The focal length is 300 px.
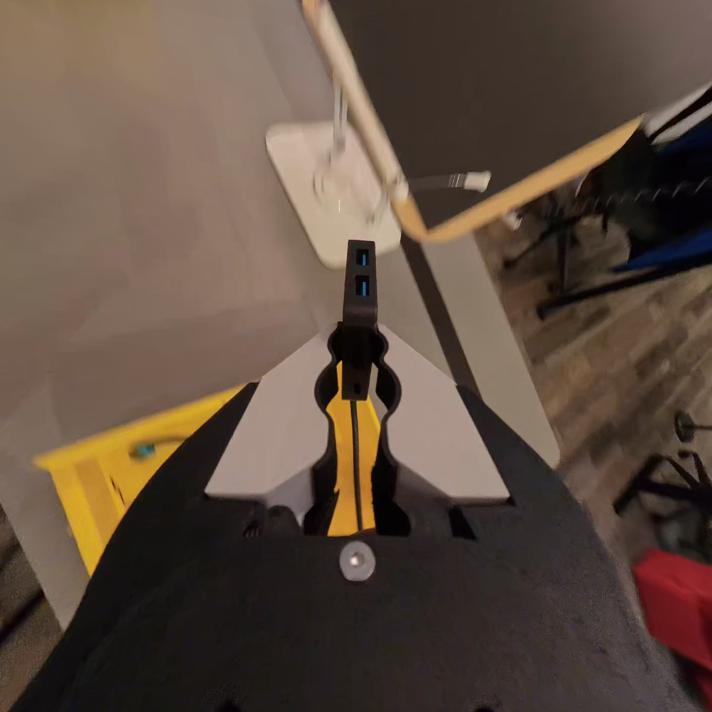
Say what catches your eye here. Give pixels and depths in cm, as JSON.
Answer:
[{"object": "grey desk", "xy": [135, 193], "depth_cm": 36.9}, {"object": "black switch", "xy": [359, 293], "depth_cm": 12.4}, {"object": "teal connector", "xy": [143, 450], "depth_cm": 30.3}, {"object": "yellow bin", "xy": [100, 485], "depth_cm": 30.0}]

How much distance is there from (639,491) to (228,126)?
8.759 feet

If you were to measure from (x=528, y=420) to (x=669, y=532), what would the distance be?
8.215 feet

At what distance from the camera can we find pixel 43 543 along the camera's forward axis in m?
0.292

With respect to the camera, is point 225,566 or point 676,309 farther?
point 676,309

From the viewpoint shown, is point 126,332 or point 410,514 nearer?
point 410,514

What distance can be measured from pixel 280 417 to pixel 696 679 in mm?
3503

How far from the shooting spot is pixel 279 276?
430mm

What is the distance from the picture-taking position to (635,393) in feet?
6.840

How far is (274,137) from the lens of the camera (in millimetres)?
456

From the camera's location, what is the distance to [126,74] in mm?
386

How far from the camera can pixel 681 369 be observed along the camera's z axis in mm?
2420

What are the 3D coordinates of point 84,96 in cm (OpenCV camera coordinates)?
(-32.9, -31.5, 36.2)

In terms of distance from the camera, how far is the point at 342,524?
1.321 feet

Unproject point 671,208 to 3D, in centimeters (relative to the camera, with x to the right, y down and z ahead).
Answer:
(125.5, -58.7, 119.0)

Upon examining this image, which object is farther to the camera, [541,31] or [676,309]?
[676,309]

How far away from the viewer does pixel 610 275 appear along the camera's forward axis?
2.150 metres

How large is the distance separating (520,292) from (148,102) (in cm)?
178.2
